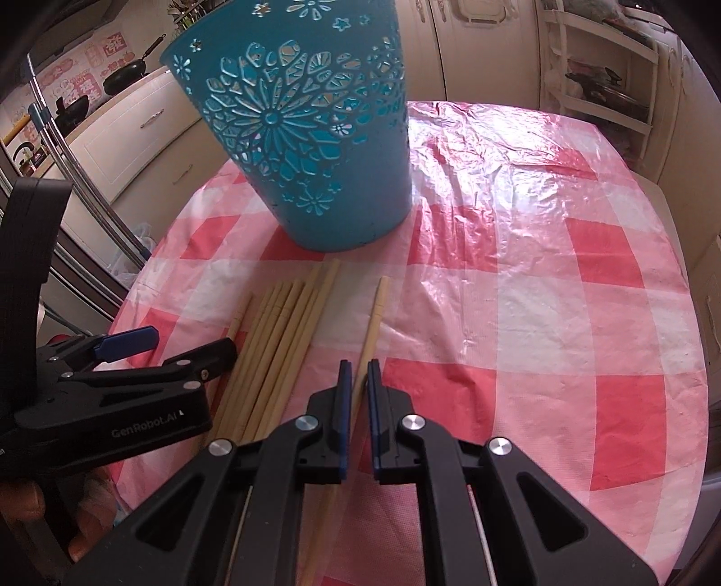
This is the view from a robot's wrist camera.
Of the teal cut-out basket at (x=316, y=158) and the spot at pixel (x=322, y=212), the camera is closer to the teal cut-out basket at (x=316, y=158).
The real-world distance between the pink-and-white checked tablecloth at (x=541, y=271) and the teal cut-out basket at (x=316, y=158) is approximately 13.7 cm.
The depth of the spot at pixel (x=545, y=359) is 11.0 cm.
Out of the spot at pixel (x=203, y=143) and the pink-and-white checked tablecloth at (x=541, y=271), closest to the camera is the pink-and-white checked tablecloth at (x=541, y=271).
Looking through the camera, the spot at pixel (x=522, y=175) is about 18.0 cm away.
